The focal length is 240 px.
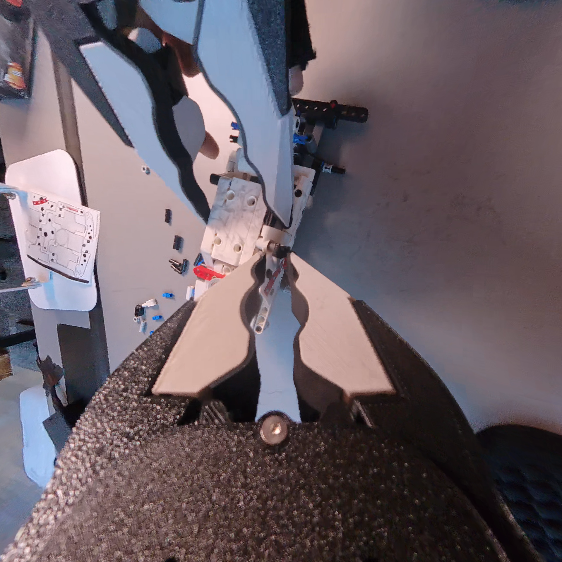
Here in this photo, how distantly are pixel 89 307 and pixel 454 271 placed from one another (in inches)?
17.98

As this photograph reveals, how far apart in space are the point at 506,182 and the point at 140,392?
25.3 cm

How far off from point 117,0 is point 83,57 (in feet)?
0.094

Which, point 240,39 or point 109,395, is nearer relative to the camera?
point 109,395

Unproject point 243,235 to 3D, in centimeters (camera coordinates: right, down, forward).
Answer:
(-2.5, -3.0, 15.6)

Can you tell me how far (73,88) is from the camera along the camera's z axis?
0.297 m

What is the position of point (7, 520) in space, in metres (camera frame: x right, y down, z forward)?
(-2.657, 2.324, 2.288)

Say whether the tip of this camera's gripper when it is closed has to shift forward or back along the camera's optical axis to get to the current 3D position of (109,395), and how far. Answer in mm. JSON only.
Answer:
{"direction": "back", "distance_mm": 90}

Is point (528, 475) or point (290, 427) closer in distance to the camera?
point (290, 427)

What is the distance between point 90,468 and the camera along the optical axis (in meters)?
0.049

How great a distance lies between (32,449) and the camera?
0.987 metres

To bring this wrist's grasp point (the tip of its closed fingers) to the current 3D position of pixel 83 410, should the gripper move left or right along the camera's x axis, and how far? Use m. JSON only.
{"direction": "left", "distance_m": 0.331}

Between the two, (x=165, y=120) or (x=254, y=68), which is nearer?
(x=254, y=68)

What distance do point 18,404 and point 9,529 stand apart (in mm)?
1595

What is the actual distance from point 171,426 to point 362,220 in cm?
20.4

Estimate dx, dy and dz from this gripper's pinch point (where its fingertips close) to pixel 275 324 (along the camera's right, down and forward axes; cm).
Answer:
(-0.6, 6.2, 10.3)

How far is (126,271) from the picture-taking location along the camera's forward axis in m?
0.317

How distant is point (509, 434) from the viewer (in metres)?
0.189

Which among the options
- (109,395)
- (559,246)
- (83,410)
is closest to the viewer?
(109,395)

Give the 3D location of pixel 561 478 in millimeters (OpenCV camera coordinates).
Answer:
(206, 145, 174)

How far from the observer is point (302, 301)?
101 millimetres

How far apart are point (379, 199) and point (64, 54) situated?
20.8 cm

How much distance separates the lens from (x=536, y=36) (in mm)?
157

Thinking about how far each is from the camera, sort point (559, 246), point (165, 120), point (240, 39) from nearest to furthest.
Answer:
point (240, 39), point (165, 120), point (559, 246)

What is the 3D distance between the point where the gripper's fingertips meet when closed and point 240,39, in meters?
0.100

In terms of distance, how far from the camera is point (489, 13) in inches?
6.39

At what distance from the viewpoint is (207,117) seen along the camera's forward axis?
9.62 inches
